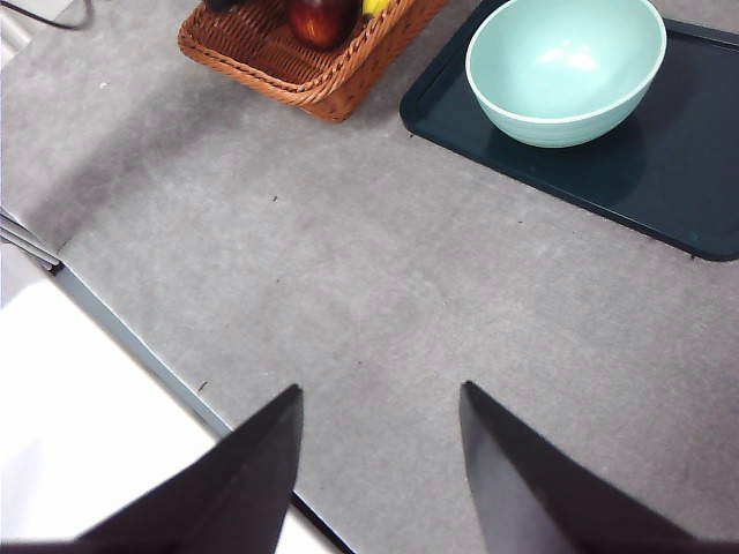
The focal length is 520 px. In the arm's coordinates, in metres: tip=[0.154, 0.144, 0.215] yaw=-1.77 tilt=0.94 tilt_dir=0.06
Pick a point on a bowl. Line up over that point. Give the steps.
Bowl: pixel (566, 64)
Spot straight below the gripper: (498, 500)
Error right in the image ~ 0.085 m
Error up in the image ~ 0.293 m
Image right, in the arm's axes = (cos(yaw), sin(yaw)) = (cos(-1.77), sin(-1.77)) = (-0.198, -0.980)
Image up, in the arm's axes = (-sin(yaw), cos(yaw)) = (0.980, -0.198)
Move = error right * image right + error up * image up = 0.085 * (-0.198, -0.980) + 0.293 * (0.980, -0.198) = (0.270, -0.141) m
New position = tip + move = (0.154, 0.144) + (0.270, -0.141) = (0.424, 0.003) m
Distance to move = sqrt(0.270**2 + (-0.141)**2) = 0.305 m
Already lined up (within 0.02 m)? 0.305 >= 0.02, so no
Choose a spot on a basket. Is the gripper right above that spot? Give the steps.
Basket: pixel (300, 64)
Spot straight below the gripper: (498, 500)
Error right in the image ~ -0.134 m
Error up in the image ~ 0.372 m
Image right, in the arm's axes = (cos(yaw), sin(yaw)) = (cos(-1.77), sin(-1.77)) = (-0.198, -0.980)
Image up, in the arm's axes = (-sin(yaw), cos(yaw)) = (0.980, -0.198)
Move = error right * image right + error up * image up = -0.134 * (-0.198, -0.980) + 0.372 * (0.980, -0.198) = (0.391, 0.058) m
New position = tip + move = (0.154, 0.144) + (0.391, 0.058) = (0.545, 0.202) m
Distance to move = sqrt(0.391**2 + 0.058**2) = 0.395 m
Lined up (within 0.02 m)? 0.395 >= 0.02, so no
